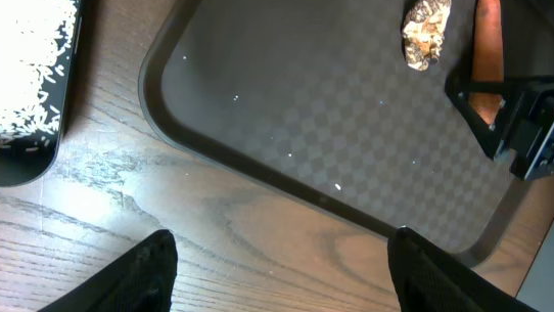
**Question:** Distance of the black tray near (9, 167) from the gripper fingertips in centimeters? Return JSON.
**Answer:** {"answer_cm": 20.1}

